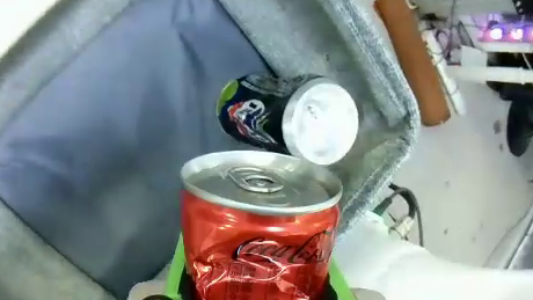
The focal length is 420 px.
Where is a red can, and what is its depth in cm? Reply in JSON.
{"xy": [261, 213], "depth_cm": 11.2}
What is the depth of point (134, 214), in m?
0.328
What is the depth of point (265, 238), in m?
0.113
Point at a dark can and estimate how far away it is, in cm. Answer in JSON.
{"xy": [302, 117], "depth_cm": 26.1}
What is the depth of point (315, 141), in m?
0.267
